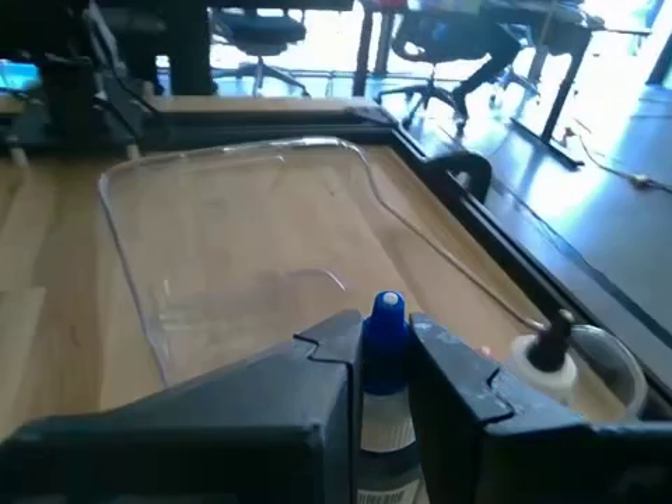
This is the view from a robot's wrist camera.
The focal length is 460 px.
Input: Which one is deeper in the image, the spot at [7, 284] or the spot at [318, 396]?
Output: the spot at [7, 284]
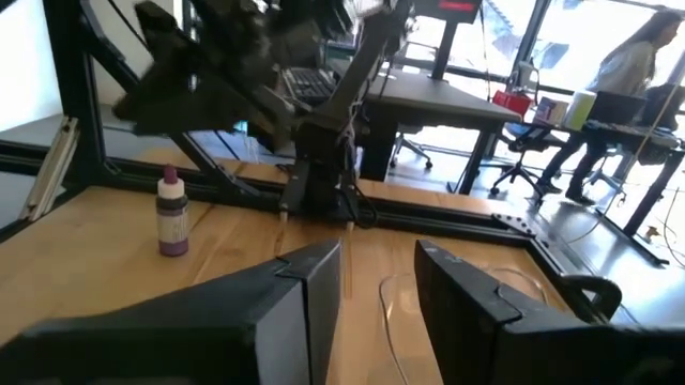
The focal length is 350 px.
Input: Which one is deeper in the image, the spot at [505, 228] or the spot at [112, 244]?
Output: the spot at [505, 228]
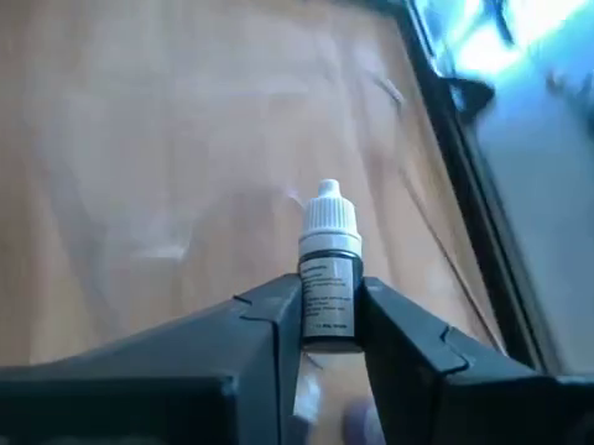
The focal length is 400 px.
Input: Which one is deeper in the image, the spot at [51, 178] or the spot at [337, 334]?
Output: the spot at [51, 178]
